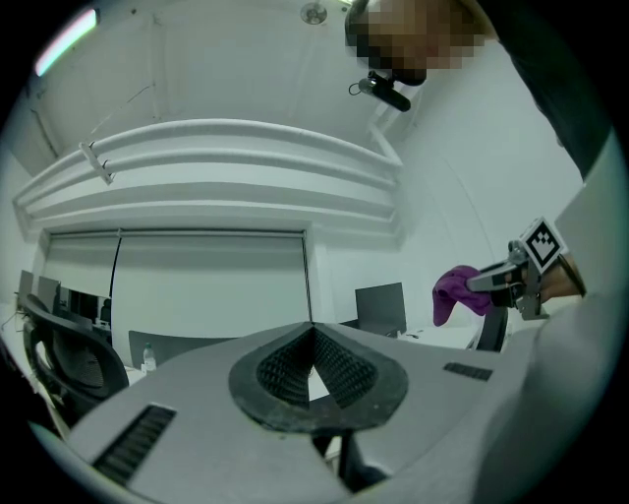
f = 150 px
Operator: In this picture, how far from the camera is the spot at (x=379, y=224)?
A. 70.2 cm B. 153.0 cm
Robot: B.
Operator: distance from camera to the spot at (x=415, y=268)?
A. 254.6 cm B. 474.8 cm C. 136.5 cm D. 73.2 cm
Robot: C.
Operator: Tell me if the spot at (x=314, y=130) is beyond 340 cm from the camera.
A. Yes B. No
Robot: B.
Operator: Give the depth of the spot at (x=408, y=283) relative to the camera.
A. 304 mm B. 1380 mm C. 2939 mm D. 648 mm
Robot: B.
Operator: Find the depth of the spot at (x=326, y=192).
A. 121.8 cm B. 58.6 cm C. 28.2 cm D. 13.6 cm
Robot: A.
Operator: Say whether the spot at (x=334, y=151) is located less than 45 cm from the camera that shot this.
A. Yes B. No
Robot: B.
